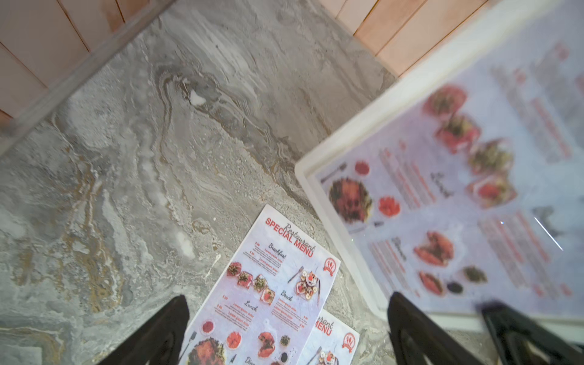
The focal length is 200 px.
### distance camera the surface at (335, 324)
About 28.0 cm

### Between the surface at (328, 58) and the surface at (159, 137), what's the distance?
About 31.1 cm

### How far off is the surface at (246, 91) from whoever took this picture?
About 30.3 cm

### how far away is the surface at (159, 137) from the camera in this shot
About 25.0 cm

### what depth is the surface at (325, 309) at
About 28.1 cm

